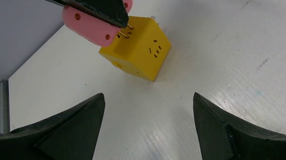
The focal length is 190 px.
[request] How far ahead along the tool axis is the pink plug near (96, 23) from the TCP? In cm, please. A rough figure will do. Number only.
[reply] 8
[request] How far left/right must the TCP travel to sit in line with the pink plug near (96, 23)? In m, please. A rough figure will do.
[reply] left 0.05
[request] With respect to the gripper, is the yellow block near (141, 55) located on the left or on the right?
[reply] left
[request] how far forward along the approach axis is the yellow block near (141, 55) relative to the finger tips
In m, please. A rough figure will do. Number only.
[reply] 0.07
